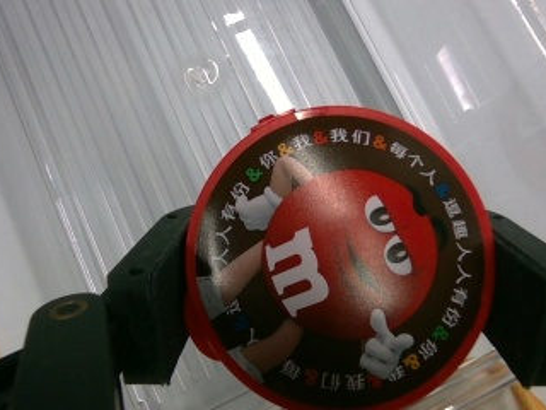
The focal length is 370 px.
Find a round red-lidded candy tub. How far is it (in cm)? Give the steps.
Pixel: (340, 257)
Edges: (186, 257), (492, 257)
Span in the image = 492 - 186 = 306 px
Actual span ≈ 5.6 cm
Distance = focal length * actual span / span in the image = 370 * 5.6 / 306 = 6.8 cm
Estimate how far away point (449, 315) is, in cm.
6.5
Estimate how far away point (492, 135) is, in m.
0.164
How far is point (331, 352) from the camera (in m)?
0.064
